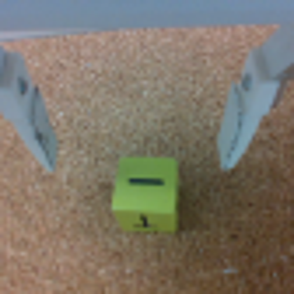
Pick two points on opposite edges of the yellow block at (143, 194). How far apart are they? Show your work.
Physical size ≈ 3.5 cm
Opposite edges: (113, 194), (176, 194)
Apparent size = 176 − 113 = 63 px
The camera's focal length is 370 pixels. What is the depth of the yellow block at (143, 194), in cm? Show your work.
Distance from the camera = focal length × physical size / apparent size = 370 × 3.5 / 63 = 20.6 cm
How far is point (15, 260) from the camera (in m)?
0.224
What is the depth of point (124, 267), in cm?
21.5
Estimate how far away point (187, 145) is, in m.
0.255
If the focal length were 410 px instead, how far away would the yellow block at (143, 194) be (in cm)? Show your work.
Distance from the camera = focal length × physical size / apparent size = 410 × 3.5 / 63 = 22.8 cm
